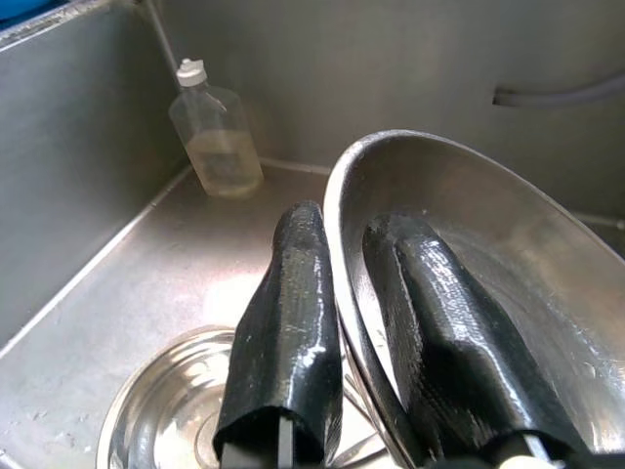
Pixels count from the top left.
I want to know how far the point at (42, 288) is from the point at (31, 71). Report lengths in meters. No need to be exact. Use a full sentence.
The point at (31, 71) lies at a distance from the point at (42, 288) of about 0.22 m.
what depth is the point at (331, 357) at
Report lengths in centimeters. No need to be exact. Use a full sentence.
The camera is separated from the point at (331, 357) by 6 cm.
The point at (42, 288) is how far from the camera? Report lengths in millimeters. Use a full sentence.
Along the camera's viewing axis, the point at (42, 288) is 414 mm out.
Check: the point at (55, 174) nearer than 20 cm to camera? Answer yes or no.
no
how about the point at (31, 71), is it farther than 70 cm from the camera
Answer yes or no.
no
